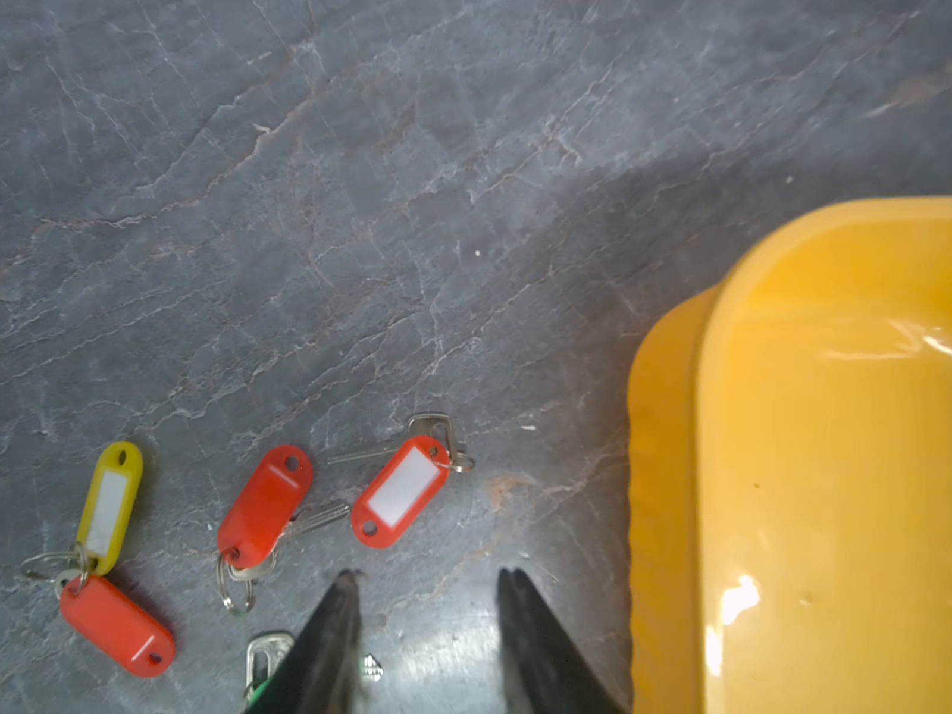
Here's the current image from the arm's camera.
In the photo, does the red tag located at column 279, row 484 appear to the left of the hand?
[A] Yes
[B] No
[A]

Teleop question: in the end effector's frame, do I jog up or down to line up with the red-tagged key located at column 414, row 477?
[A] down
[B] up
[A]

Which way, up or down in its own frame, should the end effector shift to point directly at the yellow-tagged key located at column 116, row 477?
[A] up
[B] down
[B]

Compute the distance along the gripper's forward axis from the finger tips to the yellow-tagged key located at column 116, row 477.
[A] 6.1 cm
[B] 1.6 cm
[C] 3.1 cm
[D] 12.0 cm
[A]

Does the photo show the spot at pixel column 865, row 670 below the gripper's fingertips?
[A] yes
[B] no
[A]

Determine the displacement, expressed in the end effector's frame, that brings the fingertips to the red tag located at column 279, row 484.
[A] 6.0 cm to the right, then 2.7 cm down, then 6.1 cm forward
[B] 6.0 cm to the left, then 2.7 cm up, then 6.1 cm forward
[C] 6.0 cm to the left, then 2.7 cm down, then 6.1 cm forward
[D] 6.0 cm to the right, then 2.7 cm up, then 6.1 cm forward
[C]

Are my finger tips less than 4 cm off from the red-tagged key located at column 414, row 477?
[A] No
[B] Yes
[A]

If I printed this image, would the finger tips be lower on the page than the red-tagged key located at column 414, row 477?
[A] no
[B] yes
[B]

